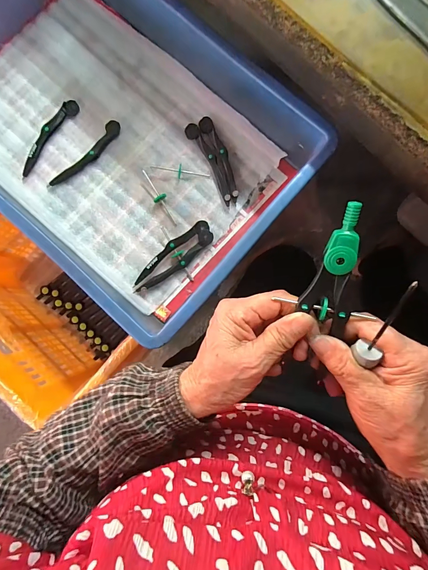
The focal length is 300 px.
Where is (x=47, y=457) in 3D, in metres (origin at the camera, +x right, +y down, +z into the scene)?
(-0.135, 0.140, 0.237)

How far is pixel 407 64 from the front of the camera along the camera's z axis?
245mm

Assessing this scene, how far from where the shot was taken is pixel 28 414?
36.2 centimetres

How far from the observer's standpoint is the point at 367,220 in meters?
0.87

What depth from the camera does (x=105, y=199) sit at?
14.84 inches

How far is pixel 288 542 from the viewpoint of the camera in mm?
175

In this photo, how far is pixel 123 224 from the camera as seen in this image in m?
0.37

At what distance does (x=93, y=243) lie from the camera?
0.37m

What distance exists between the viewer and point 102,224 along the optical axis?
1.228ft

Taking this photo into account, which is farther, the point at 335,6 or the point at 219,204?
the point at 219,204

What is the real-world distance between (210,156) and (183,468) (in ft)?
1.09

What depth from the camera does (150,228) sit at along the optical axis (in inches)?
14.67

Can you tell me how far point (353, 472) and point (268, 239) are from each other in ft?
1.08

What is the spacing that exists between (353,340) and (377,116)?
0.19 metres

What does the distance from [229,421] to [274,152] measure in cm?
32.0

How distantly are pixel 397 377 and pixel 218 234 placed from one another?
0.796 feet

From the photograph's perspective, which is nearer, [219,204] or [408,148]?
[408,148]

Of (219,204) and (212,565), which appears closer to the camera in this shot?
(212,565)

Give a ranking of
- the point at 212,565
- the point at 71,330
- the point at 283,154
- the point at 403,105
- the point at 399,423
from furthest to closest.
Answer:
the point at 71,330, the point at 283,154, the point at 403,105, the point at 399,423, the point at 212,565

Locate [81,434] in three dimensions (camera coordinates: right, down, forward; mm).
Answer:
(-112, 127, 248)

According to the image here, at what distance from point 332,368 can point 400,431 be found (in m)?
0.06

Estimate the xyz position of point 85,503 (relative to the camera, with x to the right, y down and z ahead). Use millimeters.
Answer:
(-110, 188, 250)

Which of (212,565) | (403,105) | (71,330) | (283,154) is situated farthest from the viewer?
(71,330)
